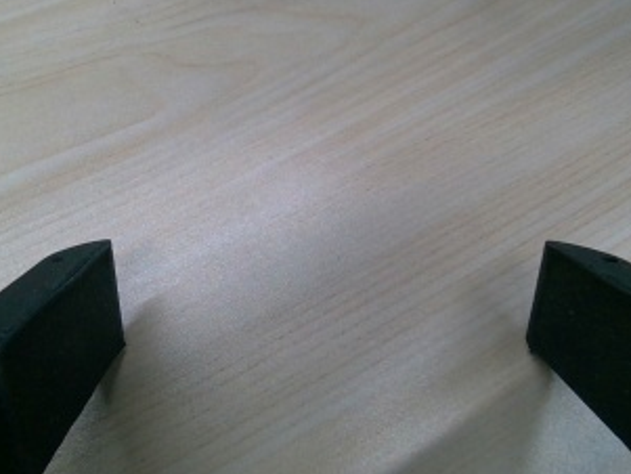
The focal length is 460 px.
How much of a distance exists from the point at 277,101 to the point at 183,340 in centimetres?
8.1

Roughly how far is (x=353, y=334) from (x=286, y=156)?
5.6cm

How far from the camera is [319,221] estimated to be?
0.419 feet

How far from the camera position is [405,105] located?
149mm

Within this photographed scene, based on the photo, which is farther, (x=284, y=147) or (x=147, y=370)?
(x=284, y=147)

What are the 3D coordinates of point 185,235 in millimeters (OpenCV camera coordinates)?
(-36, 0, 125)

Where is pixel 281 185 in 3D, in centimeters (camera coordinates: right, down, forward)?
(-1.0, -1.5, 13.2)

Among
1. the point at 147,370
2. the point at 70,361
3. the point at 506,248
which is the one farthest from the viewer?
the point at 506,248

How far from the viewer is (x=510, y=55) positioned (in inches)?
6.43

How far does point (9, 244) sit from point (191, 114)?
0.213 ft

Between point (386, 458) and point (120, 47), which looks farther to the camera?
point (120, 47)

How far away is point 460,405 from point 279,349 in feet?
0.151

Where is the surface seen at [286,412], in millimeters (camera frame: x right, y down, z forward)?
(-7, 42, 109)

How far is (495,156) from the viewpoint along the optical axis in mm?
143

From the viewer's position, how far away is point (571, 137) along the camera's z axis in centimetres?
14.8

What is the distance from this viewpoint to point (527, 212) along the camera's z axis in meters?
0.137

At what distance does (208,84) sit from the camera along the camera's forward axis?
14.8 cm

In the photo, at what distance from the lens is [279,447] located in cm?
10.5

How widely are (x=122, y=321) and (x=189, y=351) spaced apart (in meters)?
0.018

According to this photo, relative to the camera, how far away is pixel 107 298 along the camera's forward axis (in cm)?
8.8

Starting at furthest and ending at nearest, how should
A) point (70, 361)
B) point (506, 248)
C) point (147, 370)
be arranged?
point (506, 248) > point (147, 370) > point (70, 361)

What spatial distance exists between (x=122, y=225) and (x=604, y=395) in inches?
4.57

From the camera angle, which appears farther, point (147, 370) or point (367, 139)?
point (367, 139)
